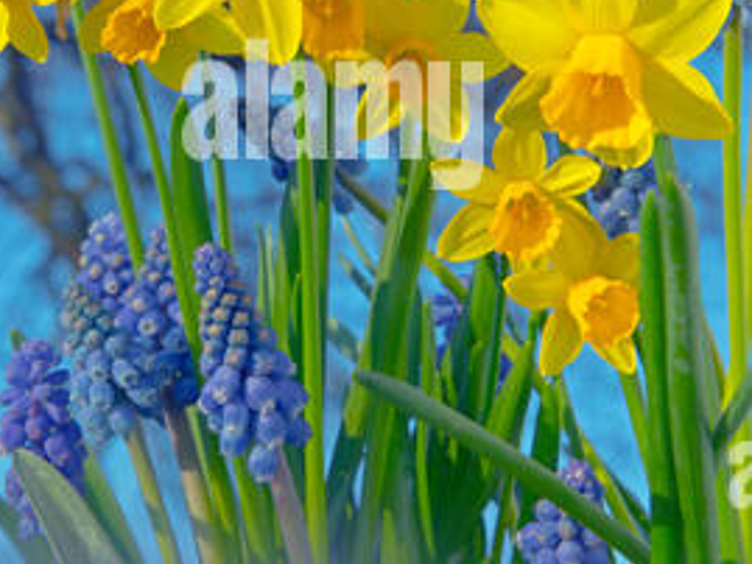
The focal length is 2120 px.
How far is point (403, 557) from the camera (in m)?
0.523
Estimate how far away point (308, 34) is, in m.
0.485
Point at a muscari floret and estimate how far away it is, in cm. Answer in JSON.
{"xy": [244, 369], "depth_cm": 48.0}
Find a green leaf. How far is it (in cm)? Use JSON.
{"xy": [510, 462], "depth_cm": 48.4}
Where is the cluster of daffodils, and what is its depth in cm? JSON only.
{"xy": [356, 43], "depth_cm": 48.0}
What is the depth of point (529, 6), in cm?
48.2
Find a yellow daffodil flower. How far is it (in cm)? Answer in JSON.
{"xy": [610, 51], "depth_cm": 47.5}
